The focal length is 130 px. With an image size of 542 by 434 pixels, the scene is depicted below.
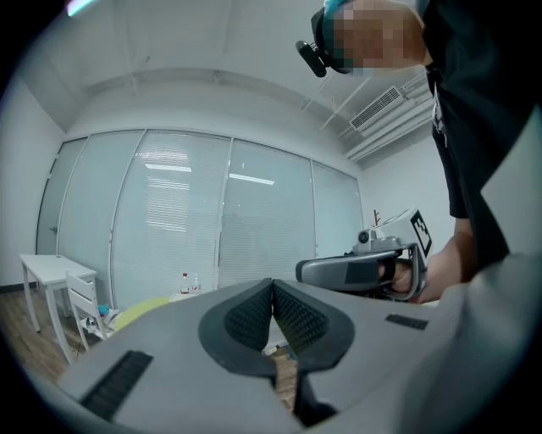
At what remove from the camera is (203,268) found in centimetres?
107.3

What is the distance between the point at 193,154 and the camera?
120.8 cm

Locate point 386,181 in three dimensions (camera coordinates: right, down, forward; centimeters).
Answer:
(208.7, -62.1, 181.8)

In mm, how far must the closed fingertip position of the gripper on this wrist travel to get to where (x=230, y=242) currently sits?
1185

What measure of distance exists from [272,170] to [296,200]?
476 millimetres

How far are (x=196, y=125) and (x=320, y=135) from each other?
2018 millimetres

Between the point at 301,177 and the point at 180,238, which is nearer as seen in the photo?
the point at 180,238

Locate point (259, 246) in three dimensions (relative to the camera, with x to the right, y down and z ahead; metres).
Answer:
(-0.125, 0.314, 1.298)

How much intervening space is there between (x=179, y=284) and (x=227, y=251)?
573 mm

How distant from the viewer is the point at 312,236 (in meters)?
1.553

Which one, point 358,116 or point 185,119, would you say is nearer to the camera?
point 185,119

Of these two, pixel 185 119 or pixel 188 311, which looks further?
pixel 185 119

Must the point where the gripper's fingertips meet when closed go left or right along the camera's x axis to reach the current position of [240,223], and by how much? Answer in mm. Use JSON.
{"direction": "left", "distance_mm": 327}

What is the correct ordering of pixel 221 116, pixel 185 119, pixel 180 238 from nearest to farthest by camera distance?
pixel 180 238, pixel 185 119, pixel 221 116

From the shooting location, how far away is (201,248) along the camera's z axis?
3.612 ft

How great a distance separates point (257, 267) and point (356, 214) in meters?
1.876

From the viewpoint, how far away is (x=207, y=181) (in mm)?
1224

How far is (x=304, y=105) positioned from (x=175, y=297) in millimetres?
3173

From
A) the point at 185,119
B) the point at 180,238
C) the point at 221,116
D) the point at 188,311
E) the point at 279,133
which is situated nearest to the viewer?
the point at 188,311

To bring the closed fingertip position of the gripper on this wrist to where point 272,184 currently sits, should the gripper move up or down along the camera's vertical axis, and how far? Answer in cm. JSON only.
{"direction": "up", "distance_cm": 42.8}

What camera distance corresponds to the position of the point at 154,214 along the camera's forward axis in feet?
3.208

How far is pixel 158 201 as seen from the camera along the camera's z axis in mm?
1010

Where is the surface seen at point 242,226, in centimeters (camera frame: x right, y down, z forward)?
(-29.3, 10.9, 127.1)

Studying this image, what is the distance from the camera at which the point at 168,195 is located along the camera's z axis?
1.058 meters

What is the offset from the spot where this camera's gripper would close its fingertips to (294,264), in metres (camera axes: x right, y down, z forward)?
(0.251, 0.497, 1.287)

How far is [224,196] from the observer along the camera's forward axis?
1260 millimetres

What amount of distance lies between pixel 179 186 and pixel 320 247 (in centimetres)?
177.3
